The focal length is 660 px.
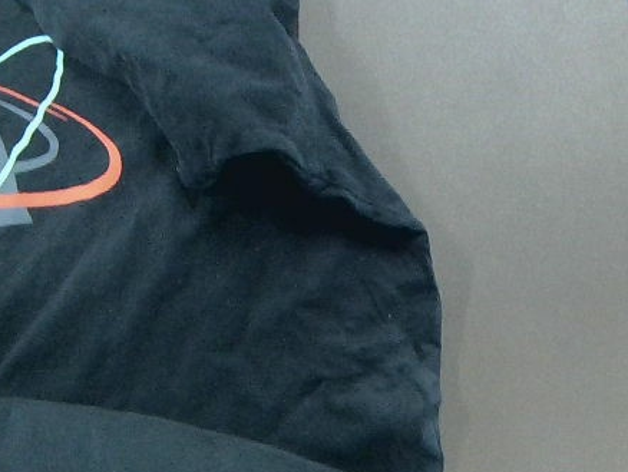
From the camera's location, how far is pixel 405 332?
30.4cm

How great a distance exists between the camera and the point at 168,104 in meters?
0.334

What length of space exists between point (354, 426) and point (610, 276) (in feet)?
0.445

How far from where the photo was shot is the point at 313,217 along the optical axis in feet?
1.065

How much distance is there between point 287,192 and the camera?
0.329 m

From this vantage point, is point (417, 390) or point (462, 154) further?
point (462, 154)

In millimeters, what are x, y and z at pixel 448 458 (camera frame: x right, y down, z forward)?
(61, 101, 298)

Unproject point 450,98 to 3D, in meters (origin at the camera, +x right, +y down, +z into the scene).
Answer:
(0.068, -0.069, 0.327)

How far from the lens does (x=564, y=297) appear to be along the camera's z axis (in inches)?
11.79

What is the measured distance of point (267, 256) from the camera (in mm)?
328

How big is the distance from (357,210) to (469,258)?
58 mm

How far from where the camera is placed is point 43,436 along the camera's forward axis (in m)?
0.286

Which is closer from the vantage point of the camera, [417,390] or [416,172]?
[417,390]

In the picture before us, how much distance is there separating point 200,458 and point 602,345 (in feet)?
0.597

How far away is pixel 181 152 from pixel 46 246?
8.7cm

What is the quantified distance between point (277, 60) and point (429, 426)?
18.8 centimetres

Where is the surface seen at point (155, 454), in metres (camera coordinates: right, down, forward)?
(-0.064, 0.088, 0.273)

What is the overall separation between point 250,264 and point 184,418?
0.262 feet

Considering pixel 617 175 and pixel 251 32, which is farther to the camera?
pixel 251 32

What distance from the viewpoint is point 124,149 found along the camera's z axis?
353 mm

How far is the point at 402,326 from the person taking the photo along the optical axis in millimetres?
305
